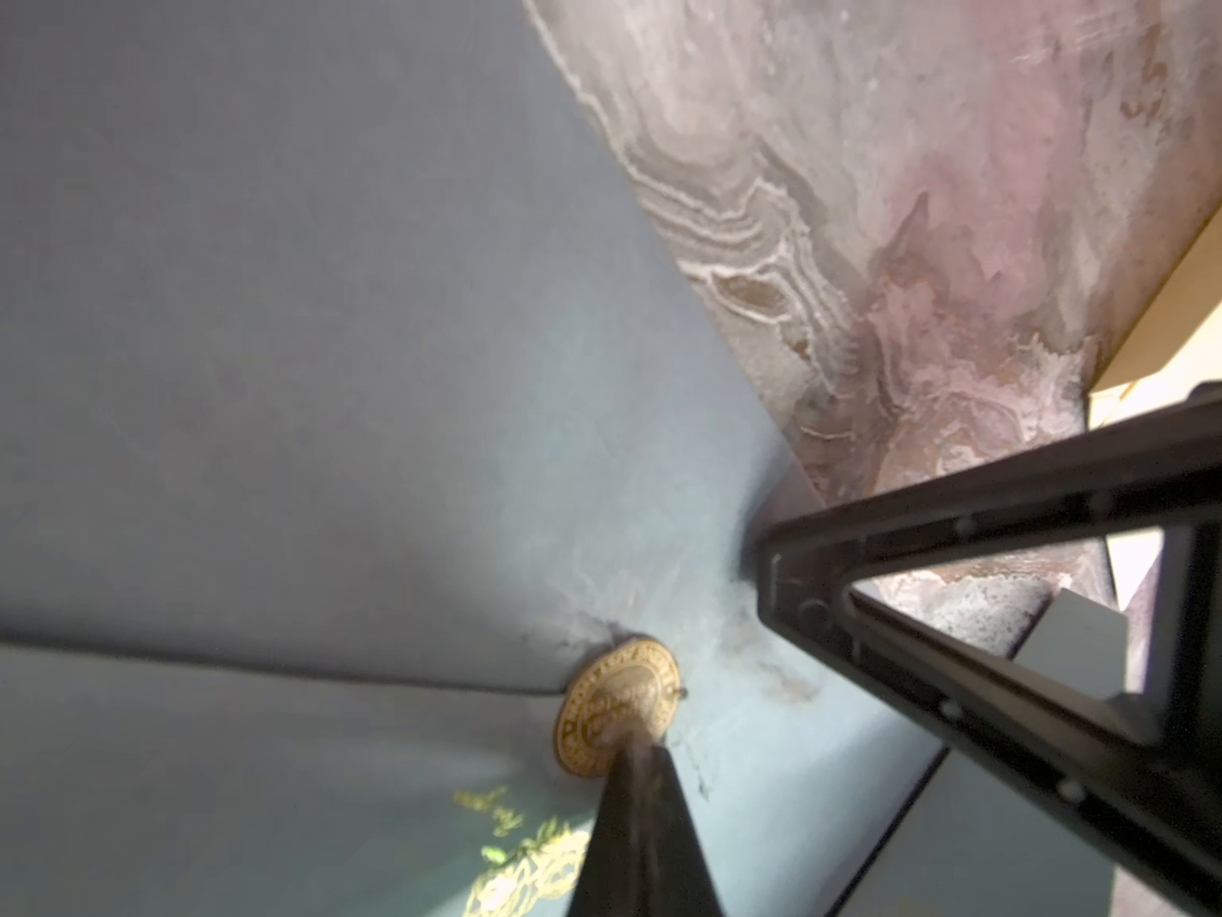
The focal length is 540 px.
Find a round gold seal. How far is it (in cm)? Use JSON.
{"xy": [618, 705], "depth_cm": 9.2}
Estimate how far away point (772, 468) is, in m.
0.096
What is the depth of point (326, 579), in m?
0.064
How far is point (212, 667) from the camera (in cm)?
6.0
